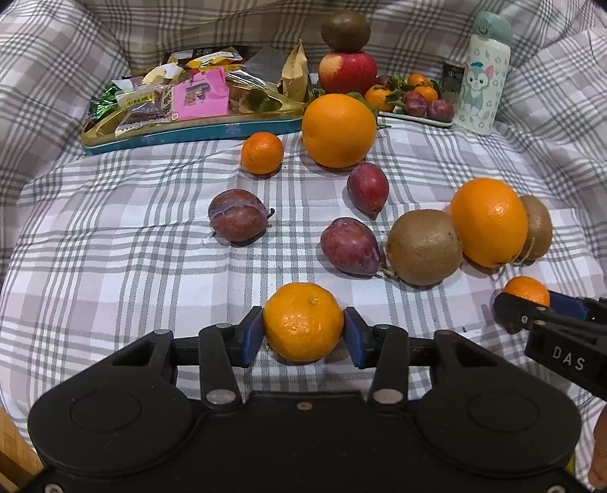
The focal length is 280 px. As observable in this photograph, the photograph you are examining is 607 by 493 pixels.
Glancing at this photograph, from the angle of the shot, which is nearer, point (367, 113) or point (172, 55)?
point (367, 113)

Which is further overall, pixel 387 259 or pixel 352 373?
pixel 387 259

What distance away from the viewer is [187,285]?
0.186 meters

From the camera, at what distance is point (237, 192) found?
19.8 cm

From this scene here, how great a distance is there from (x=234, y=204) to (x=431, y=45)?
410 mm

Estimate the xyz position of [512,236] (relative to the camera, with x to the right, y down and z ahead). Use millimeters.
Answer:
(153, -8, 167)

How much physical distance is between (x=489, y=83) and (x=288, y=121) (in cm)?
29.0

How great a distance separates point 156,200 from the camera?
0.229 m

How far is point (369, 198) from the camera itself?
0.213m

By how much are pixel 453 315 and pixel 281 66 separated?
1.119ft

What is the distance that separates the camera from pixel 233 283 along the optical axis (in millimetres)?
190

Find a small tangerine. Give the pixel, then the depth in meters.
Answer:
(304, 326), 0.132 meters

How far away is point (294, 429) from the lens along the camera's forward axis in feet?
0.165

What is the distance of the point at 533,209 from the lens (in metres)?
0.189

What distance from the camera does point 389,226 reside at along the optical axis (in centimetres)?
22.5

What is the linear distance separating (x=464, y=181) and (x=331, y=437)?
301 millimetres

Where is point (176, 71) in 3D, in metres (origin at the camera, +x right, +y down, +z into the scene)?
(-0.171, -0.232, 0.292)

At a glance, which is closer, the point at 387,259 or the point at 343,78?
the point at 387,259
